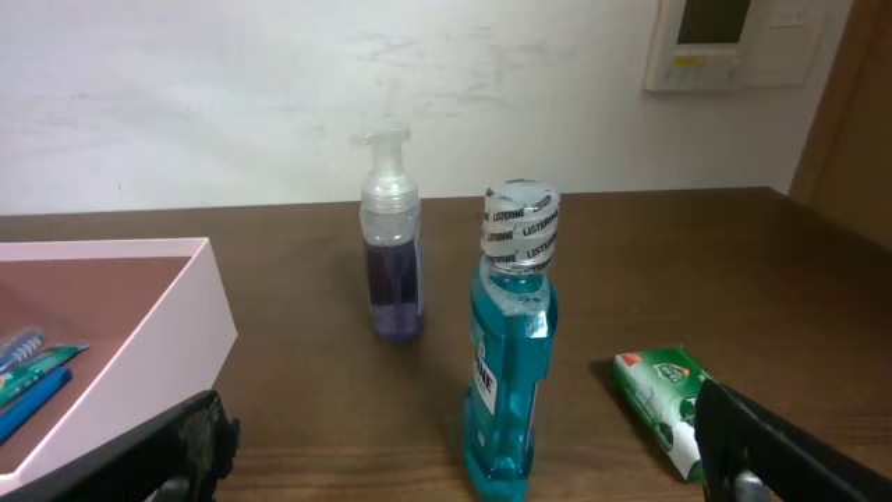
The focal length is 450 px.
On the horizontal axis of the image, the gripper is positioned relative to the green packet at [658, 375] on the left.
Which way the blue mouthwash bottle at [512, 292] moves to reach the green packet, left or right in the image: right.
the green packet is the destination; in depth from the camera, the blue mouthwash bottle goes farther
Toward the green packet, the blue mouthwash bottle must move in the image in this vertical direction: down.
